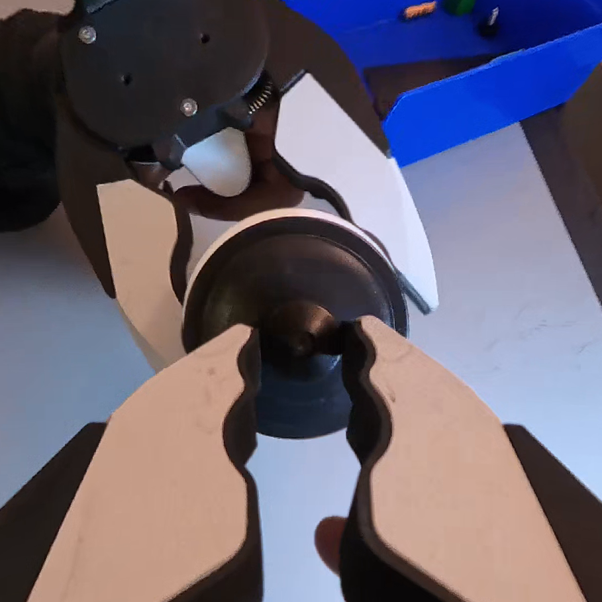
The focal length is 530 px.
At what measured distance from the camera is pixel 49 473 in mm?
82

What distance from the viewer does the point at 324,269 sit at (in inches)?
5.72

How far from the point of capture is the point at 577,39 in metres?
0.481

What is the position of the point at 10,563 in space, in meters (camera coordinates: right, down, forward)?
(-0.038, 0.035, 0.067)

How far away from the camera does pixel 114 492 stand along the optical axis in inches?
3.06

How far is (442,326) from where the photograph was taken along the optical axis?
431mm

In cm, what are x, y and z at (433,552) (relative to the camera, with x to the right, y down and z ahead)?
(1.8, 3.4, 6.7)

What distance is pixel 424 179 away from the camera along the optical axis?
0.513m

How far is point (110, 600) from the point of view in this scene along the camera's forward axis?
0.202 ft

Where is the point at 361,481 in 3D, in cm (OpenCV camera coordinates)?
(0.9, 2.8, 7.8)

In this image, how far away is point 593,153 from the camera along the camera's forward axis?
0.558m

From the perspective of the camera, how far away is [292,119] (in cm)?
19.5
